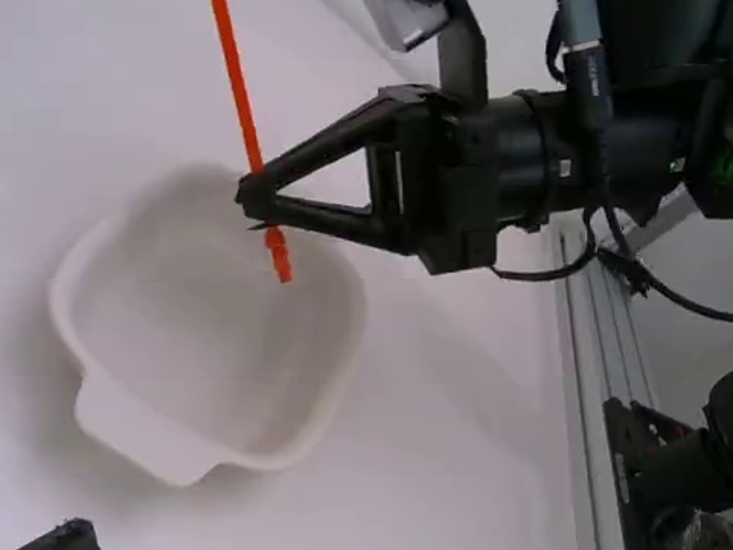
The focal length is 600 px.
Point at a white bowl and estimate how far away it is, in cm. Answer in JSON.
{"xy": [214, 364], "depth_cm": 32.9}
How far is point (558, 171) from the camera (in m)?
0.26
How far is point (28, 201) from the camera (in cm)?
31.2
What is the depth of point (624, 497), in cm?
47.6
